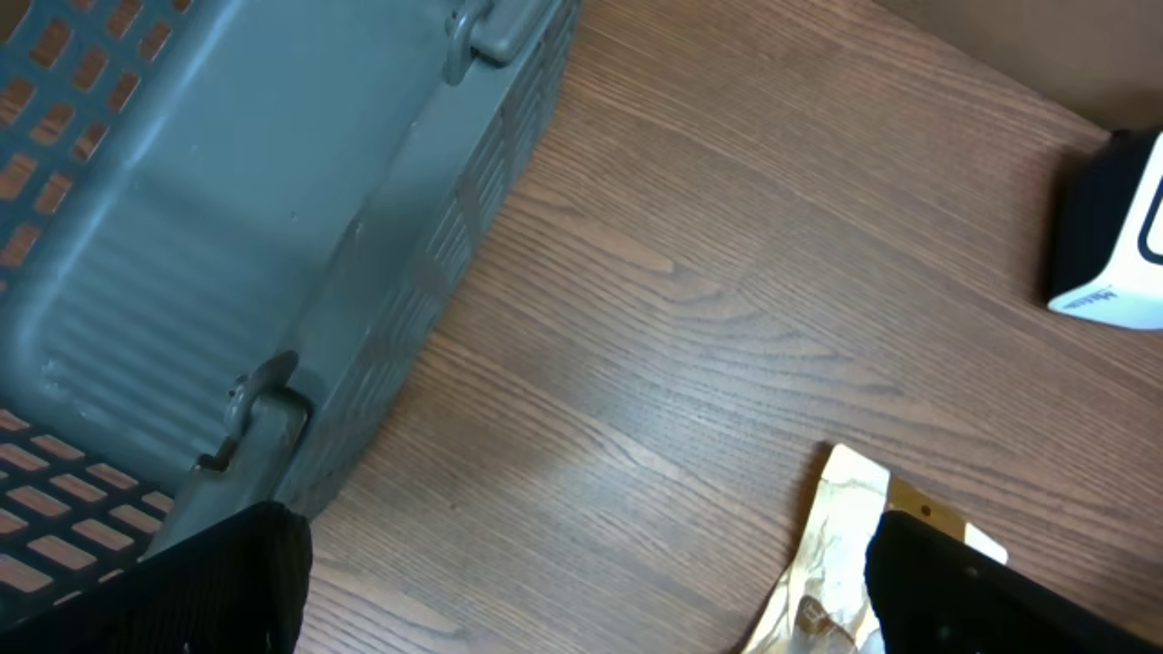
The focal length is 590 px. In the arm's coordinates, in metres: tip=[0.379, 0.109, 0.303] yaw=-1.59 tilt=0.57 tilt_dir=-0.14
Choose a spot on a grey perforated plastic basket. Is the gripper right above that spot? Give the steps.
Grey perforated plastic basket: at (264, 151)
Going straight down, the gripper lands at: (546, 426)
Offset right in the image ≈ -0.196 m
Offset up in the image ≈ 0.184 m
Image right, in the arm's axes = (cos(yaw), sin(yaw)) = (cos(-1.59), sin(-1.59)) = (-0.019, -1.000)
Image up, in the arm's axes = (-sin(yaw), cos(yaw)) = (1.000, -0.019)
Move = offset right * image right + offset up * image up = -0.196 * (-0.019, -1.000) + 0.184 * (1.000, -0.019) = (0.188, 0.193) m
Target = tip + move = (0.379, 0.109) + (0.188, 0.193) = (0.567, 0.302) m
Distance to move = sqrt(0.188^2 + 0.193^2) = 0.269 m
Lined up (within 0.02 m)? 0.269 >= 0.02, so no
